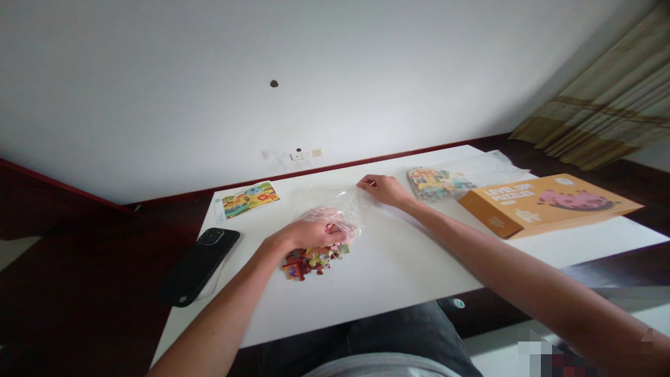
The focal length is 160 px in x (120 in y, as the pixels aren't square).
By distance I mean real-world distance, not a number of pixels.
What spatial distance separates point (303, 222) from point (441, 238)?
0.26 m

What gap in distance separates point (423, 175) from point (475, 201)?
136mm

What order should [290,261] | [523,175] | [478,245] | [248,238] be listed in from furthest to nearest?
[523,175] > [248,238] > [290,261] > [478,245]

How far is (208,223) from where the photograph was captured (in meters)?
0.42

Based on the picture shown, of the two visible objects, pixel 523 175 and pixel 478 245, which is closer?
pixel 478 245

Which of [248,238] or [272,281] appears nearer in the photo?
[272,281]

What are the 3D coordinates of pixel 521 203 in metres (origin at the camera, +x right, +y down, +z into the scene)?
(0.360, 0.038, 0.342)

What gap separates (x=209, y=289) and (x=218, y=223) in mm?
194

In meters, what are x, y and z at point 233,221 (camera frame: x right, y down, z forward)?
(-0.266, 0.113, 0.413)

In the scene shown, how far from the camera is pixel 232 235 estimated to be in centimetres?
33.6

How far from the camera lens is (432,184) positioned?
43.0 cm

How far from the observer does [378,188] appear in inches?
15.12

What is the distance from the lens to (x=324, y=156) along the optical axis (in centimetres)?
139.8

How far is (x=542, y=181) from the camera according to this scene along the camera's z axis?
387 millimetres

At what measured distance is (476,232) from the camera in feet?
0.95

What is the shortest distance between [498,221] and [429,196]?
12.8 cm

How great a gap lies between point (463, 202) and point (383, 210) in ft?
0.60

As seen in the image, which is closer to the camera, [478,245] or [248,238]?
[478,245]

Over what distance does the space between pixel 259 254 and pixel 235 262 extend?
0.12m

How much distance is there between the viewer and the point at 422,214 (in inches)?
12.95

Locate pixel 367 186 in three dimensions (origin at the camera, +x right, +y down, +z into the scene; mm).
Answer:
(79, -7, 407)

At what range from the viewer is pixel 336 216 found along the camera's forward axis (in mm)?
317

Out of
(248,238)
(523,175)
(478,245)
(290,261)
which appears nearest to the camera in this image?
(478,245)
